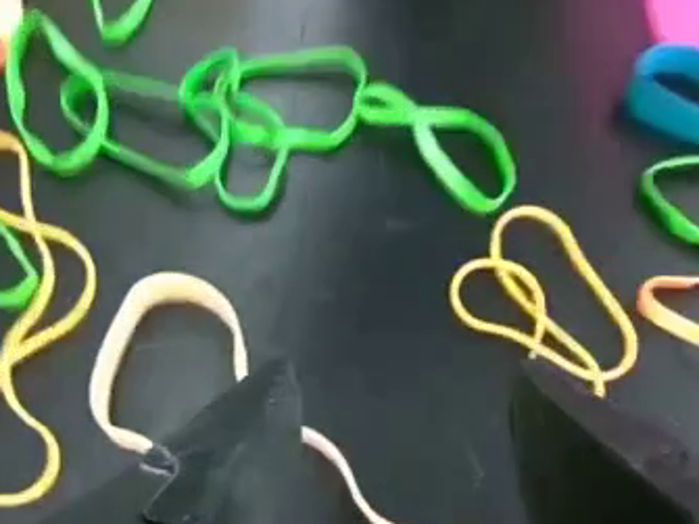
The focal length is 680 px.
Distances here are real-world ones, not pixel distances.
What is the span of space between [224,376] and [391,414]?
55 millimetres

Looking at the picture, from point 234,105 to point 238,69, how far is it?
0.059ft

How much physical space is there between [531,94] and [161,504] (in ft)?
0.868

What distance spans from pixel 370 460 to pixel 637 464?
0.476 ft

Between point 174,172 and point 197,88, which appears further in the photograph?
point 197,88

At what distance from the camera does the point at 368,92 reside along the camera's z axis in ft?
0.906

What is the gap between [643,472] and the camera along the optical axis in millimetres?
68

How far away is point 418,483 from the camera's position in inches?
8.09

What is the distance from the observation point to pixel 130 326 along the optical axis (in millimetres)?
219

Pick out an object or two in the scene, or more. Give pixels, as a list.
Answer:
- tan band [170, 335]

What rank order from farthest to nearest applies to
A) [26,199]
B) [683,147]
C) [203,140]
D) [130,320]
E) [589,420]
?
[683,147] > [203,140] > [26,199] > [130,320] > [589,420]

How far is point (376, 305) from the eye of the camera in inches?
9.21

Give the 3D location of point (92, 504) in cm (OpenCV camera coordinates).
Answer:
(-2.4, 2.2, 6.2)

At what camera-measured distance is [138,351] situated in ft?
0.715

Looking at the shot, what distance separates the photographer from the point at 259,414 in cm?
8.1

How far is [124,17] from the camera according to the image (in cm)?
28.9

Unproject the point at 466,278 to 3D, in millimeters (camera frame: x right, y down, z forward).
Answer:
(41, 6, 242)

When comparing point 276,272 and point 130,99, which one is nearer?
point 276,272
